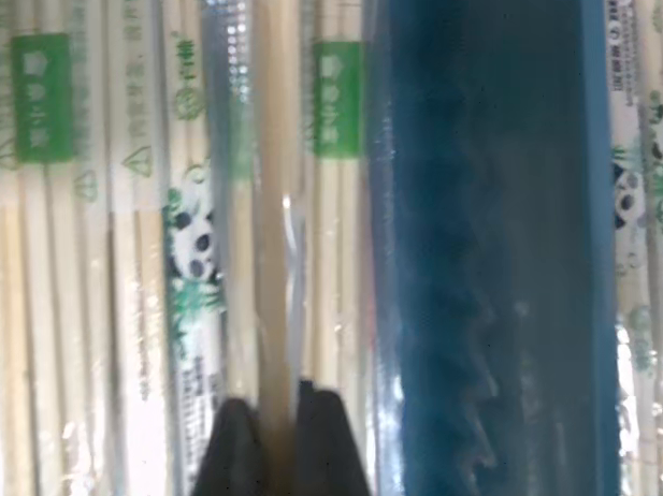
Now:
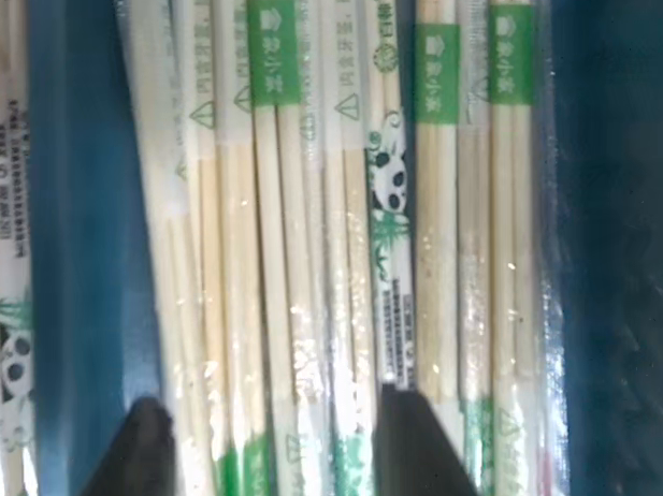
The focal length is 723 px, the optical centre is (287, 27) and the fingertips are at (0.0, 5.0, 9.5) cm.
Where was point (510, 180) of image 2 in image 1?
[336, 241]
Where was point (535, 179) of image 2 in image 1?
[365, 240]
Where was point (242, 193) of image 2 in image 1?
[2, 264]
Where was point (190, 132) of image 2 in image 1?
out of view
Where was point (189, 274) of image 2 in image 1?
out of view
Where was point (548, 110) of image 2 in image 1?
[384, 160]
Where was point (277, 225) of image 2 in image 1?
[47, 301]
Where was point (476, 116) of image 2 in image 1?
[300, 168]
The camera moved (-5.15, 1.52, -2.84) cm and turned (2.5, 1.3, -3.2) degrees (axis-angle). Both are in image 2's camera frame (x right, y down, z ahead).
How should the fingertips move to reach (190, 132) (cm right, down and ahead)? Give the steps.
Same point in image 1: out of view, so can't triangulate
Depth ≈ 17.6 cm
Right of the camera ≈ -2.3 cm
Down from the camera ≈ 2.4 cm
Offset = (right, down, depth) − fingertips = (-2.3, 2.4, 17.6) − (0.0, 5.0, 9.5) = (-2.3, -2.6, 8.1) cm
Is that point where the fingertips would close? no
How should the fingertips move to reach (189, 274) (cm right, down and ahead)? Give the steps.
Same point in image 1: out of view, so can't triangulate
Depth ≈ 17.3 cm
Right of the camera ≈ -2.3 cm
Down from the camera ≈ 5.5 cm
Offset = (right, down, depth) − fingertips = (-2.3, 5.5, 17.3) − (0.0, 5.0, 9.5) = (-2.3, 0.5, 7.8) cm
Is that point where the fingertips would close? no
